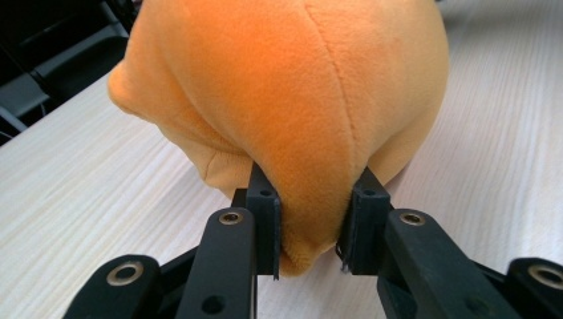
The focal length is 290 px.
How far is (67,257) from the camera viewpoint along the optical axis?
0.181 m

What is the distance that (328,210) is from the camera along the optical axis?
0.083 m

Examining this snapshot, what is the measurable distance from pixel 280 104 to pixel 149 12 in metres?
0.045

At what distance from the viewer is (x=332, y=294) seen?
0.404ft

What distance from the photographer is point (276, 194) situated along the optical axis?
81 mm

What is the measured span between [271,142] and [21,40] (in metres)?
1.226

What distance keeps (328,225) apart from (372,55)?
0.054 metres

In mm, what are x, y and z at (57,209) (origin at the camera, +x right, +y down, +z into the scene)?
(-171, 38, 219)

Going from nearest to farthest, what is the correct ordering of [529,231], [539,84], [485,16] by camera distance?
1. [529,231]
2. [539,84]
3. [485,16]

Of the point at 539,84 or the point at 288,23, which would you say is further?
the point at 539,84

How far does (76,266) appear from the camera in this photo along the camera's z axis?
17.4cm

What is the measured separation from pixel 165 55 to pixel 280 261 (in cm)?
7.1

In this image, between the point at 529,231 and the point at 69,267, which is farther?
the point at 69,267

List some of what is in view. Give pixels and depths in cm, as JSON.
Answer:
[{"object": "orange plush toy", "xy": [292, 100], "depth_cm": 7.2}]

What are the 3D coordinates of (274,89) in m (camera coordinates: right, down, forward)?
(-0.002, -0.017, 0.072)

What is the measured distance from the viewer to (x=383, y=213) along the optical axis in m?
0.076

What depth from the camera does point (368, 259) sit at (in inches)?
3.16

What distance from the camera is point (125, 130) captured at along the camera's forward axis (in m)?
0.273
